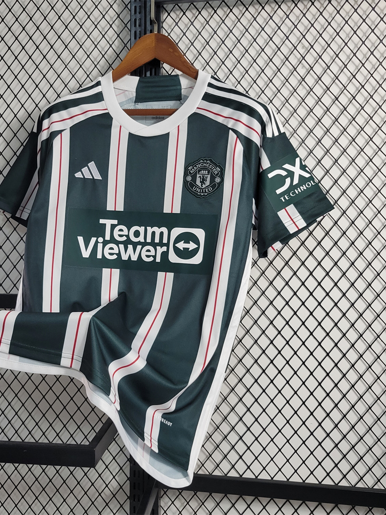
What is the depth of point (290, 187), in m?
0.925
